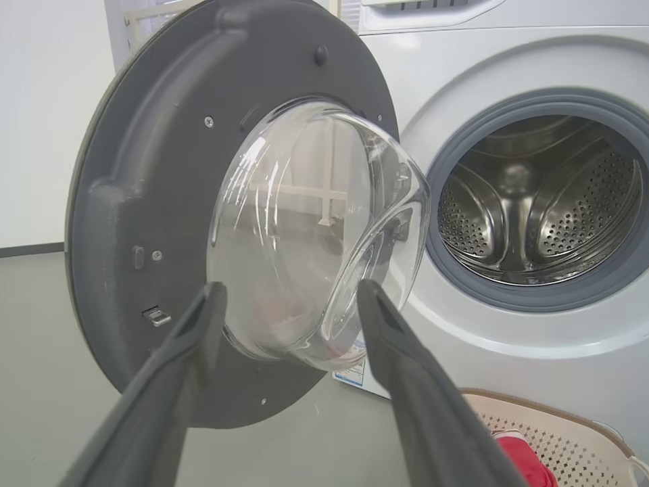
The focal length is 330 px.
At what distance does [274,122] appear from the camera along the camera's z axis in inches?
11.88

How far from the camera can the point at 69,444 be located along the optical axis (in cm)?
59.5

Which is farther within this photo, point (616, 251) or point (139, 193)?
point (616, 251)

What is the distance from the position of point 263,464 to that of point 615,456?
604 millimetres

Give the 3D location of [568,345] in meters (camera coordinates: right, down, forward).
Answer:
(0.415, 0.175, 0.580)

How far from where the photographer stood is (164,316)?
0.249 meters

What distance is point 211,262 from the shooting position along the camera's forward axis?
0.281 m

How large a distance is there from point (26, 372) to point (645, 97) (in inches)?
53.29

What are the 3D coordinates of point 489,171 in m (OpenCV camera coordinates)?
(0.415, -0.180, 0.880)

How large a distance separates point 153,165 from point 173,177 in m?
0.017

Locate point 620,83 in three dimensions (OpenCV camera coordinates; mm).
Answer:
(387, -209, 457)

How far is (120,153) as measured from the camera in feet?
0.716

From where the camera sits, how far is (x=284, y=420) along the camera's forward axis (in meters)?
0.704

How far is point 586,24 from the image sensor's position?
0.440 metres

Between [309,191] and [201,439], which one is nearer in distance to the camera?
[309,191]

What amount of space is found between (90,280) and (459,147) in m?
0.537

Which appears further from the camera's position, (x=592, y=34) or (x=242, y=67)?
(x=592, y=34)

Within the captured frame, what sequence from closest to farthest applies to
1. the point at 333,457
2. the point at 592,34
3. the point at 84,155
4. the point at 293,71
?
the point at 84,155 < the point at 293,71 < the point at 592,34 < the point at 333,457

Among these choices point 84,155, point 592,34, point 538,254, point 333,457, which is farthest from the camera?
point 538,254

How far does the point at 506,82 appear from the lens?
1.655 ft

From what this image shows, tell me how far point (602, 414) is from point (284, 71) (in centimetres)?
73.9

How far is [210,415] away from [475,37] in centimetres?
59.4

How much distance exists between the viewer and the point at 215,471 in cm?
58.8
